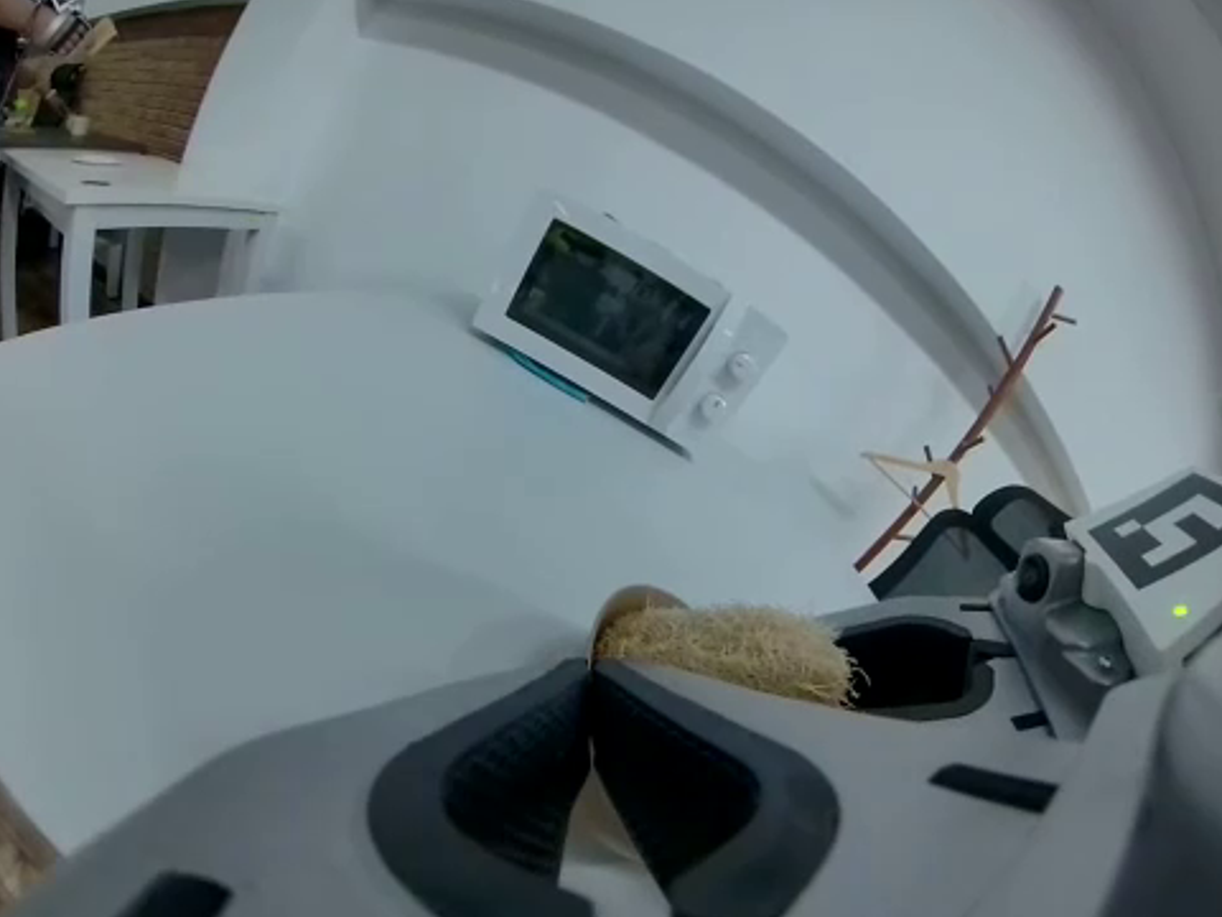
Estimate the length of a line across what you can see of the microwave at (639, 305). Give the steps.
True size: about 23.6 cm
Opposite edges: (588, 393), (669, 255)
Apparent size = sqrt((669 - 588)^2 + (393 - 255)^2) = 160 px
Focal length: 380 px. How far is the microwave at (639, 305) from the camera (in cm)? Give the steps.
Distance from the camera = focal length * true size / apparent size = 380 * 23.6 / 160 = 56.0 cm
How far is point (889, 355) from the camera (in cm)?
90.4
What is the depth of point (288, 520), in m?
0.163
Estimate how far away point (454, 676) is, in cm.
15.0
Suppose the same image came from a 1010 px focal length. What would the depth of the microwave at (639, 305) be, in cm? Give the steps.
Distance from the camera = focal length * true size / apparent size = 1010 * 23.6 / 160 = 149.0 cm
